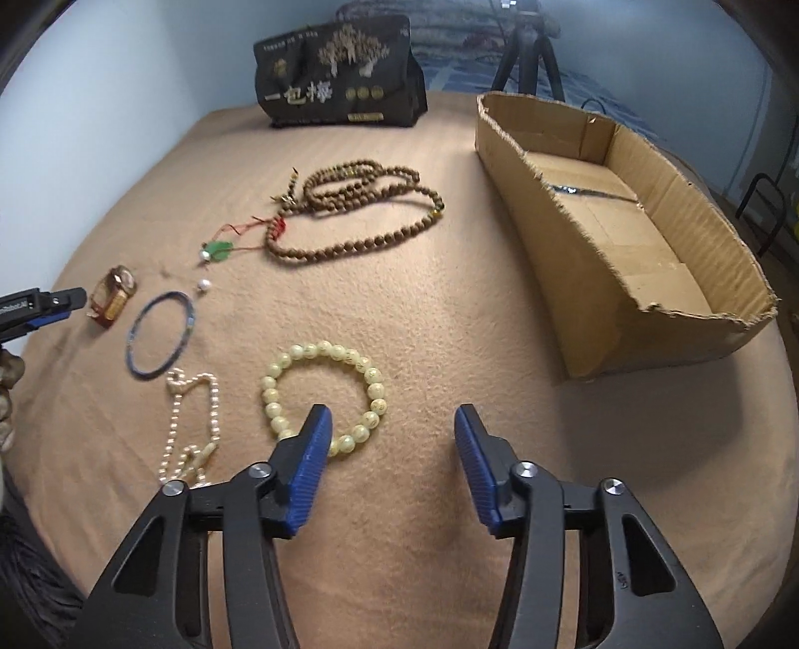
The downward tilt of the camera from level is 57 degrees.
